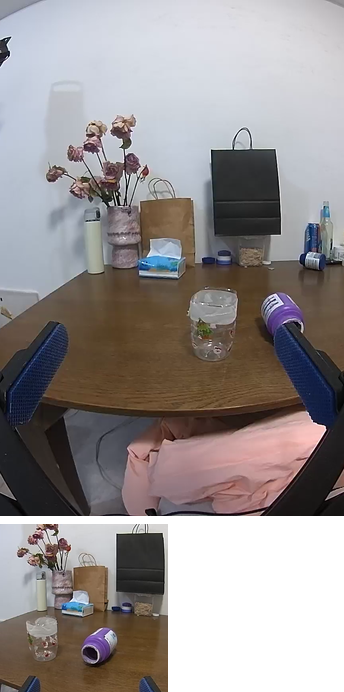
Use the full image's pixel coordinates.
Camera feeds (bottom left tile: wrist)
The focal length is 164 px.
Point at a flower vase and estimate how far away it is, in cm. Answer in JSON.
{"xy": [61, 588], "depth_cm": 94.7}
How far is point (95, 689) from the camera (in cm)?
27.4
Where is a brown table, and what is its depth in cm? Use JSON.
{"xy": [158, 665], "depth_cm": 34.6}
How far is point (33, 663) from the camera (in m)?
0.355
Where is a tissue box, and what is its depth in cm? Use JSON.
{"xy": [77, 608], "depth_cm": 79.2}
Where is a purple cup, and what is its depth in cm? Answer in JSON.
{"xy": [99, 646], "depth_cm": 33.4}
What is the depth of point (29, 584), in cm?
115.5
